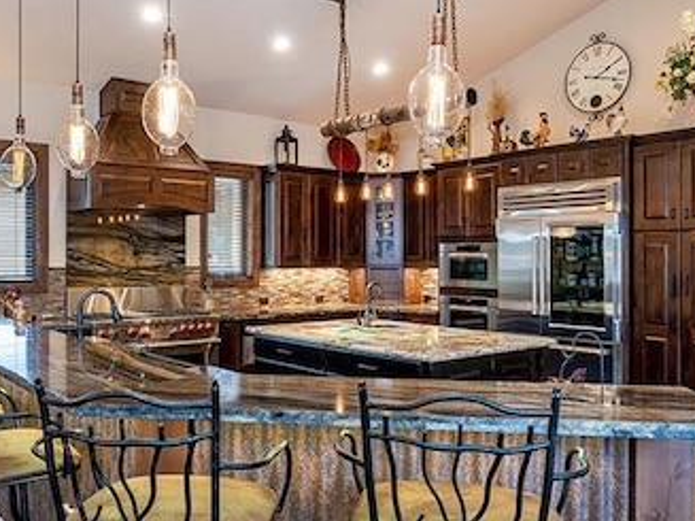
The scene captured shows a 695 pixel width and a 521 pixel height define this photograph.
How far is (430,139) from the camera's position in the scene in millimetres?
3019

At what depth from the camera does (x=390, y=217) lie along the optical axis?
311 inches

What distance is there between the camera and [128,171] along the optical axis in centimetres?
583

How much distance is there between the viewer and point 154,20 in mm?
5454

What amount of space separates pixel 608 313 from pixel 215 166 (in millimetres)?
3832

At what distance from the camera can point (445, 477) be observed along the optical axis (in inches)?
81.4

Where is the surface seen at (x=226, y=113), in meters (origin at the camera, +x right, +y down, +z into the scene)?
(-1.23, -1.48, 7.20)

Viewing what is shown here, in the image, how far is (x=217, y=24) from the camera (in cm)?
573

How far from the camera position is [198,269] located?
272 inches

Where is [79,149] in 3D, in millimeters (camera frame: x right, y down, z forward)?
(-1355, -558, 3573)

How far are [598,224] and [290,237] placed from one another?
9.94ft

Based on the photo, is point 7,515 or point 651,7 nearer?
point 7,515

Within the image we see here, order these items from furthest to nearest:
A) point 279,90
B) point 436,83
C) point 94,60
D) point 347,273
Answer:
point 347,273, point 279,90, point 94,60, point 436,83

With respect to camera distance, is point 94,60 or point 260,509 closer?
point 260,509

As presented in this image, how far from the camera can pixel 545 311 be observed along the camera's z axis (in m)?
6.15

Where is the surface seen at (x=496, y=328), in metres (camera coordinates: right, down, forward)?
(1.34, 0.62, 6.57)

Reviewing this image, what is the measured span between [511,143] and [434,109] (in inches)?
172

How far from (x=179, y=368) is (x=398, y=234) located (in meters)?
5.37

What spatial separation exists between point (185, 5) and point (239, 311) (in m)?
2.96

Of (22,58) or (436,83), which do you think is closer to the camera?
(436,83)

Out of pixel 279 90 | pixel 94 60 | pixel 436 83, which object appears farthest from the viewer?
pixel 279 90

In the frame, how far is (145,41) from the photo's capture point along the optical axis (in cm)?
569

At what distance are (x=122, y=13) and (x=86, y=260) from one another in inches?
87.0
